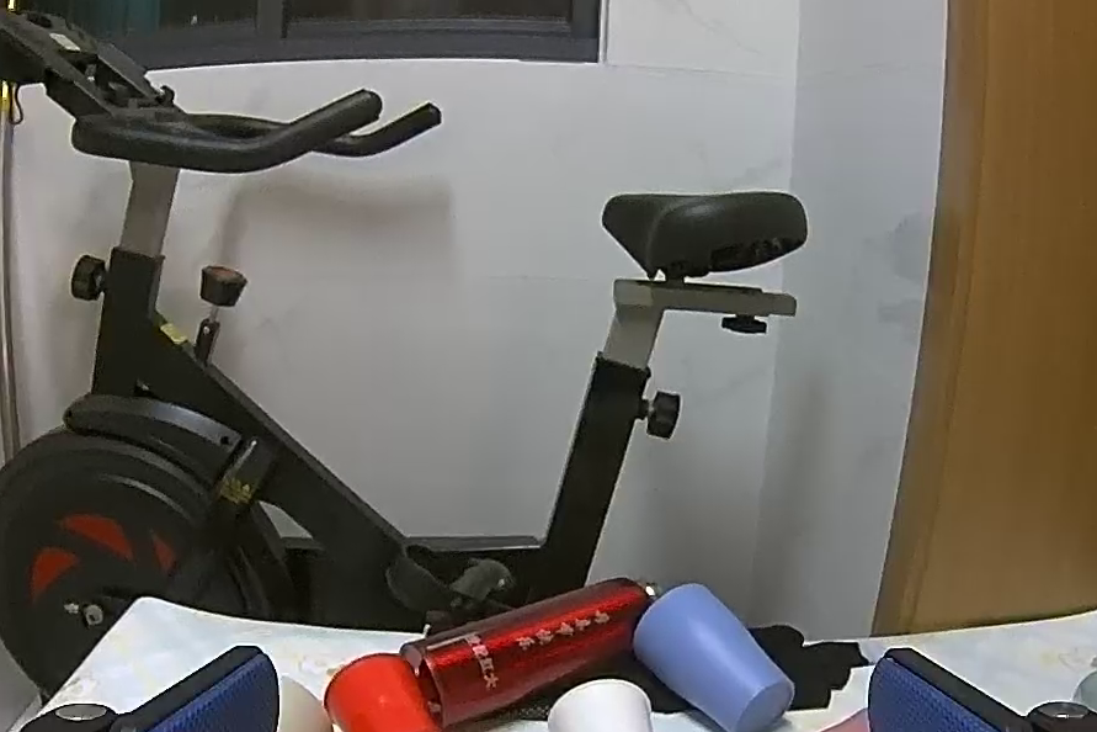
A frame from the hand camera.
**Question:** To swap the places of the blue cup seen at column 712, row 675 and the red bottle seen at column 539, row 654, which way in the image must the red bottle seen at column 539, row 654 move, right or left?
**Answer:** Right

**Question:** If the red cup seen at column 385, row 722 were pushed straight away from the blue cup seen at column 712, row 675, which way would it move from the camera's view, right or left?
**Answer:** Left

